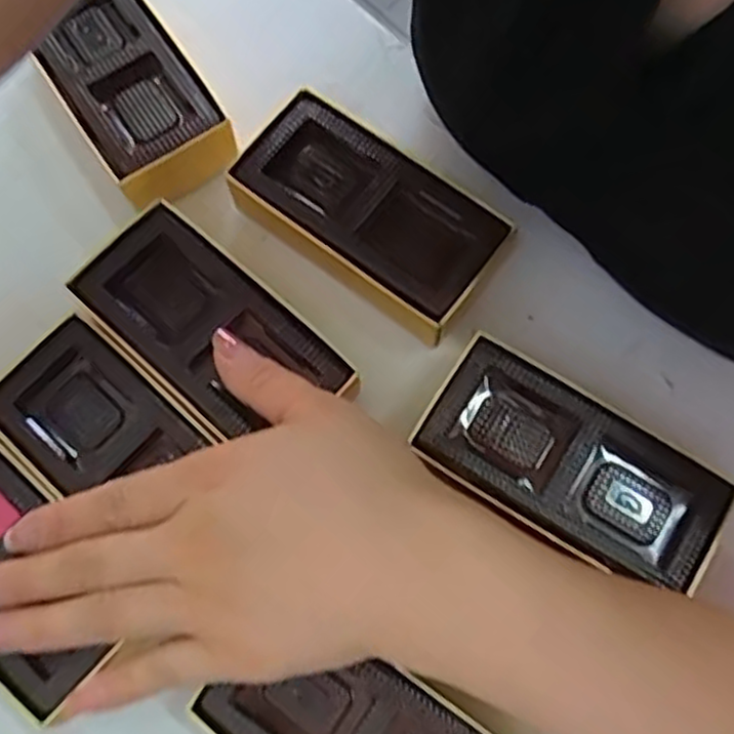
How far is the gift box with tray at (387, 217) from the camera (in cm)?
31.4
